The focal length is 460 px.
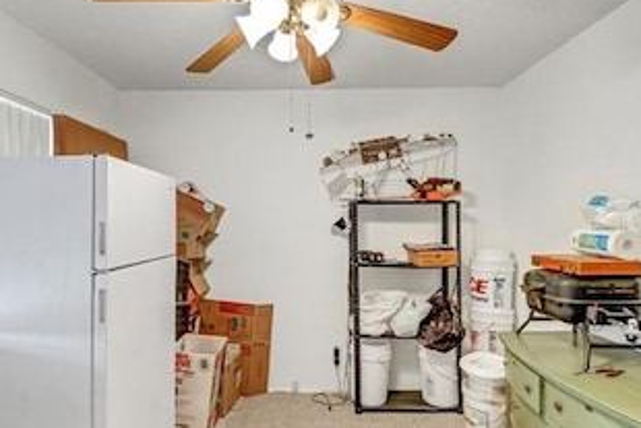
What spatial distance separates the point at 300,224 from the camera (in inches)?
143

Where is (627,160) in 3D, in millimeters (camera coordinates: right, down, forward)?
(1442, -256, 2282)

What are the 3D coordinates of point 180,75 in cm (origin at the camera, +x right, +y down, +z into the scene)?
(-100, -98, 321)

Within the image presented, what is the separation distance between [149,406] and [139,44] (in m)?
1.97

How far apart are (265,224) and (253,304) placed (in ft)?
2.08

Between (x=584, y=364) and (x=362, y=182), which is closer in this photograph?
(x=584, y=364)

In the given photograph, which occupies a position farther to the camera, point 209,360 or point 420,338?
point 420,338

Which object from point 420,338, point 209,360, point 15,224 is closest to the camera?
point 15,224

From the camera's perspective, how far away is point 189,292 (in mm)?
3235

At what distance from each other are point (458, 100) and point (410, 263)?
1.37 meters

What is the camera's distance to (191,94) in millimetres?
3593

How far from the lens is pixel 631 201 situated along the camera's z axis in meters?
2.18

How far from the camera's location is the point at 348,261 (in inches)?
141

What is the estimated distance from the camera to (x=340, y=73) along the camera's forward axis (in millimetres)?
3217

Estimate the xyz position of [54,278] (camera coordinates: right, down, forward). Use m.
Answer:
(-1.00, 0.24, 1.68)

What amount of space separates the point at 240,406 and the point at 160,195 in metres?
1.86

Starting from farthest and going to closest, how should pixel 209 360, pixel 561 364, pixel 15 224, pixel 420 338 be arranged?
pixel 420 338 > pixel 209 360 > pixel 561 364 > pixel 15 224

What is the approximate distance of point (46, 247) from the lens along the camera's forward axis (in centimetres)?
168

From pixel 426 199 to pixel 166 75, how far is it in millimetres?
2027

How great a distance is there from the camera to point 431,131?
365 cm

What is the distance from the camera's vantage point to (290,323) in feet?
11.9

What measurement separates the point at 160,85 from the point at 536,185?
2772 mm

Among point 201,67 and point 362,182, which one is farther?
point 362,182
